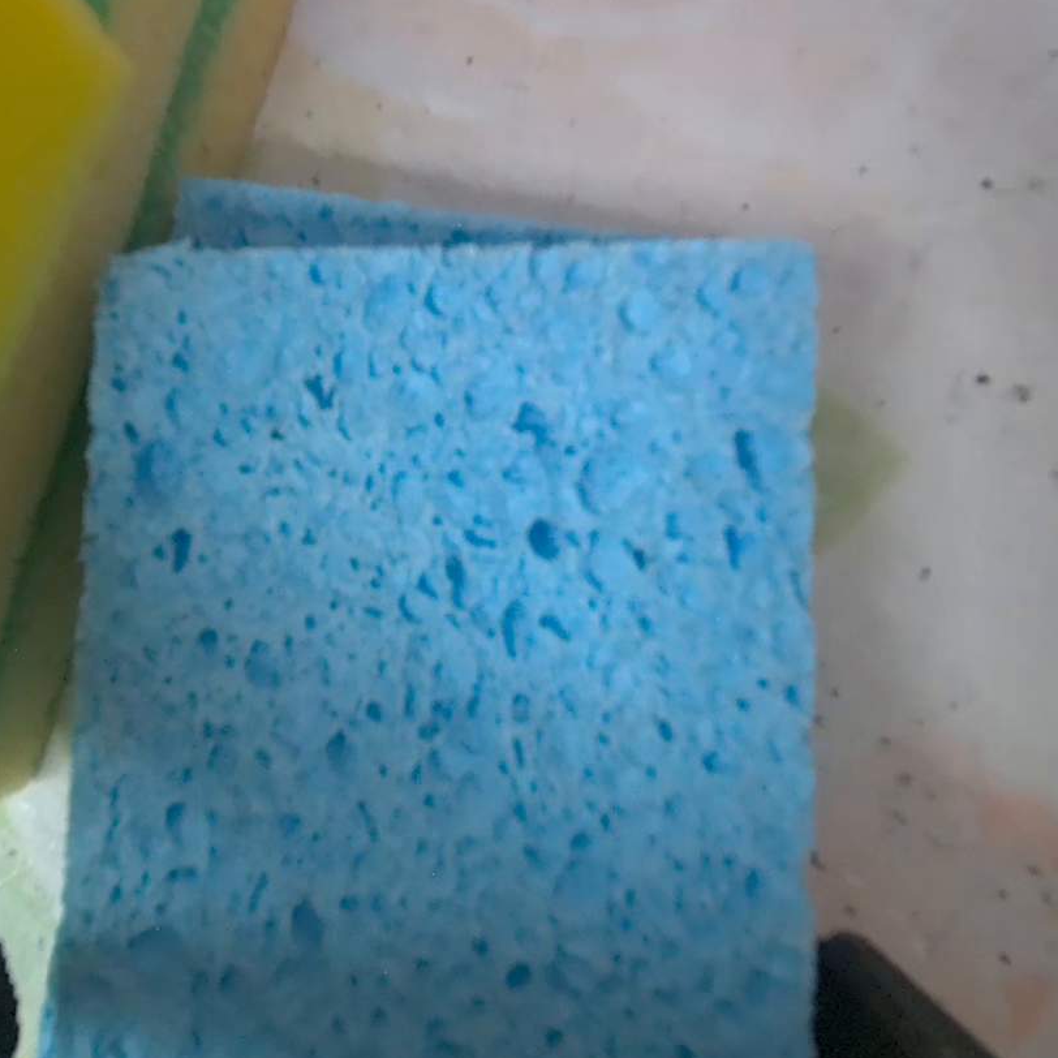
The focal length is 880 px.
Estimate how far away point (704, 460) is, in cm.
8.7
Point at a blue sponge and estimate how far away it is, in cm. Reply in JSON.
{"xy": [437, 964], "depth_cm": 8.6}
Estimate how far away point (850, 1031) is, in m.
0.083
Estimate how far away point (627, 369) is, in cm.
8.8
